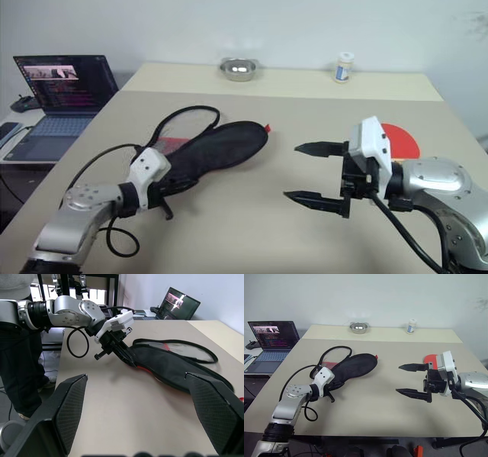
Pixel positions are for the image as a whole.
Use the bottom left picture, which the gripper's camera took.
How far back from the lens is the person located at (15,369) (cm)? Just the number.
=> 71.3
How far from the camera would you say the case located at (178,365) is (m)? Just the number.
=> 0.406
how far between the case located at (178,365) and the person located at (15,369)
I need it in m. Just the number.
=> 0.731
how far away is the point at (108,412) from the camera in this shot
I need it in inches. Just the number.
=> 12.1
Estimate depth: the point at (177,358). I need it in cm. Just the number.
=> 43.4
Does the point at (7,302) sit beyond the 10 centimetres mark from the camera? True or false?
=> true
